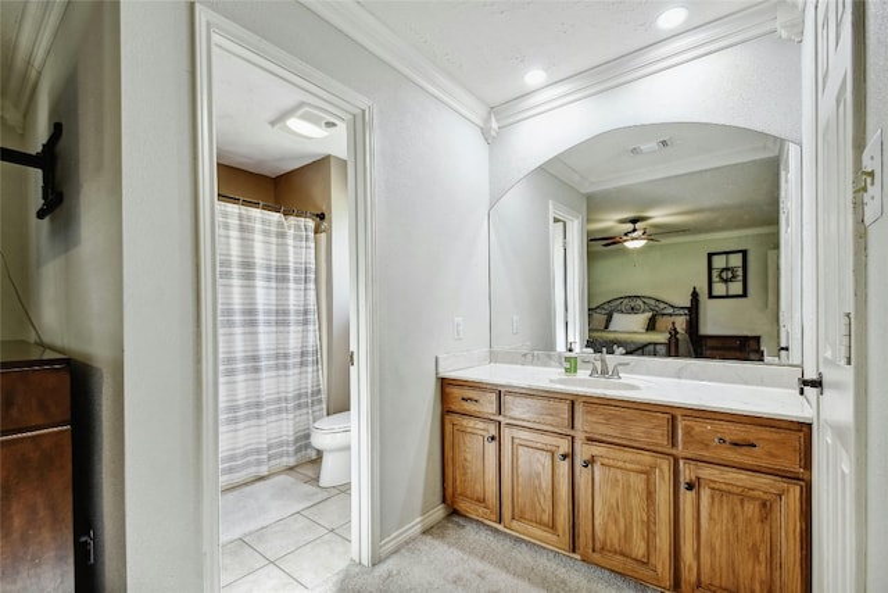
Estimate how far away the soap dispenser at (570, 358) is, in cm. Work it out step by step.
Opposite edges: (570, 341), (570, 375)
Real span ≈ 20.2 cm
Span in the image = 375 - 341 = 34 px
Focal length ≈ 380 px
Distance = focal length · real span / span in the image = 380 · 20.2 / 34 = 225.8 cm
